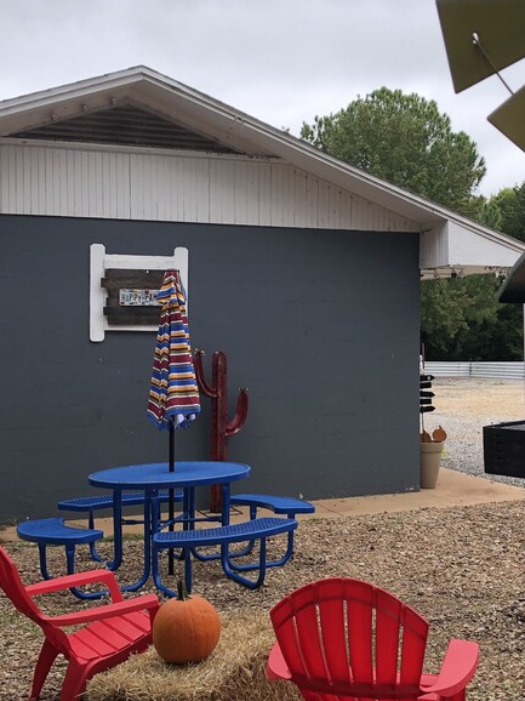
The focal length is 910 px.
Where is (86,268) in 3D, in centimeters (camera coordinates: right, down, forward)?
(-177, -82, 937)

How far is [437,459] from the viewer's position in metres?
10.9

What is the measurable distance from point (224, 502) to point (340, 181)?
167 inches

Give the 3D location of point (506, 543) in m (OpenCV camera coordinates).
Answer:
(2.18, 1.73, 7.97)

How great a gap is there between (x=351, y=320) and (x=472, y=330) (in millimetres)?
32319

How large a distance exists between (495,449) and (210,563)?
2900mm

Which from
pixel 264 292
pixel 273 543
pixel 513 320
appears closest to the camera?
pixel 273 543

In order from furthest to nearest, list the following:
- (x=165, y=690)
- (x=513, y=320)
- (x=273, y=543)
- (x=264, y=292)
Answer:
(x=513, y=320)
(x=264, y=292)
(x=273, y=543)
(x=165, y=690)

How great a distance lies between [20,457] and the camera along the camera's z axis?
915cm

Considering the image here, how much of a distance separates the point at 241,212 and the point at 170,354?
370cm

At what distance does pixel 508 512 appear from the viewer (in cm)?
940

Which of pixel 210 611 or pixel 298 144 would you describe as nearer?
pixel 210 611

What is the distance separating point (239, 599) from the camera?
252 inches

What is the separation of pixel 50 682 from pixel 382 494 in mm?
6145

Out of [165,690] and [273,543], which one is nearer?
[165,690]

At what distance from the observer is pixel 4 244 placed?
29.9ft

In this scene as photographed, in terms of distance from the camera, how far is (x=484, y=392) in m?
29.6

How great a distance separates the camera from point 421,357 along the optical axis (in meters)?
11.3

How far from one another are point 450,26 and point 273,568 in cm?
568

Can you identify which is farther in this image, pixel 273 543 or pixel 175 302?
pixel 273 543

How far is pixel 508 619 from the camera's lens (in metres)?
5.75

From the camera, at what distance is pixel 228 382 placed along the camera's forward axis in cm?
984

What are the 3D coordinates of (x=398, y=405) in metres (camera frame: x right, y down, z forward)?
(1.58, 0.64, 10.51)
